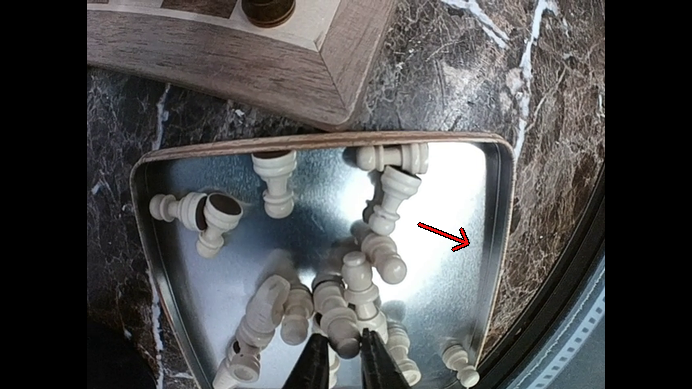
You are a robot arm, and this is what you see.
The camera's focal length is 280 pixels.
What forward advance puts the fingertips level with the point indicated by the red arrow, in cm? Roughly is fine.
Around 4 cm.

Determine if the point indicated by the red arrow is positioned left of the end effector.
No.

